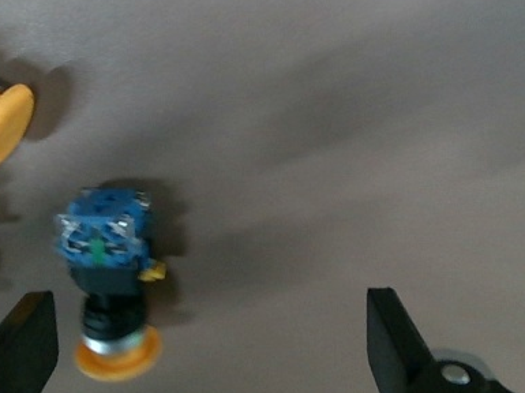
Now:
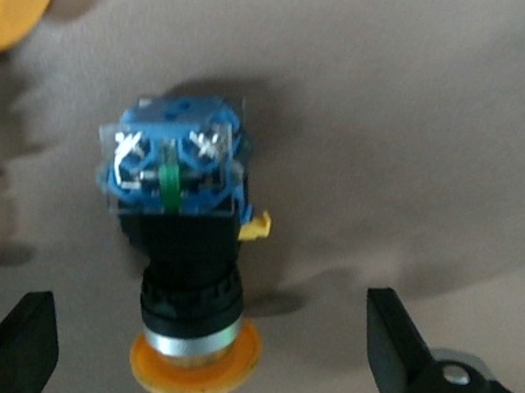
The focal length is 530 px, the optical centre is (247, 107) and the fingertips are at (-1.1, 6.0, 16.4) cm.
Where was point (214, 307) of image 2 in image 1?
[127, 321]
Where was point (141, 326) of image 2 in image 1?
[81, 335]
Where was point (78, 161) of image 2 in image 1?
[43, 226]
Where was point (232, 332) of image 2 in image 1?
[140, 335]
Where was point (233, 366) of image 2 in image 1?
[142, 358]
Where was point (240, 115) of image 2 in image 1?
[147, 201]
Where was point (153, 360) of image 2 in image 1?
[89, 357]
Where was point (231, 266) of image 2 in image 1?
[137, 296]
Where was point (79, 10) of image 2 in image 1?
[43, 134]
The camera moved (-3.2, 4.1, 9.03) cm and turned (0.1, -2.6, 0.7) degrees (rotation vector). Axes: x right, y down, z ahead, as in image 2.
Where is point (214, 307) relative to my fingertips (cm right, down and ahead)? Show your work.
Match in image 1: (127, 321)
Lens distortion: small
Without the rotation = (127, 321) rotated by (-0.1, 2.6, -0.7) degrees = (155, 321)
Disparity in x = 155 - 214 = -59 px
Pixels from centre = 155 - 247 = -92 px
Depth = (focal length · move right - pixels from centre · move ahead) / disparity = (530 · (-3.2) - (-92) · 9.03) / (-59) = (-1696 - (-830.76)) / (-59) = -865.24 / (-59) = 14.7 cm
Right of the camera = (x - centre x) · depth / focal length = (214 - 247) · 14.7 / 530 = -0.9 cm
Down from the camera = (y - centre y) · depth / focal length = (307 - 107) · 14.7 / 530 = 5.5 cm
Offset = (right, down, depth) - fingertips = (-0.9, 5.5, 14.7) - (-1.1, 6.0, 16.4) = (0.2, -0.5, -1.7) cm
Would closing now pinch that exact spot? yes
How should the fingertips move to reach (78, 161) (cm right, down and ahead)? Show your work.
Match in image 1: (43, 226)
Lens distortion: small
Without the rotation = (43, 226) rotated by (-0.1, 2.6, -0.7) degrees = (72, 227)
Disparity in y = 227 - 161 = 66 px
Pixels from centre = 227 - 107 = 120 px
Depth = (focal length · move down - pixels from centre · move ahead) / disparity = (530 · 4.1 - 120 · 9.03) / 66 = (2173 - 1083.6) / 66 = 1089.4 / 66 = 16.5 cm
Right of the camera = (x - centre x) · depth / focal length = (78 - 247) · 16.5 / 530 = -5.3 cm
Down from the camera = (y - centre y) · depth / focal length = (161 - 107) · 16.5 / 530 = 1.7 cm
Offset = (right, down, depth) - fingertips = (-5.3, 1.7, 16.5) - (-1.1, 6.0, 16.4) = (-4.2, -4.3, 0.1) cm
Would closing now pinch that exact spot? no
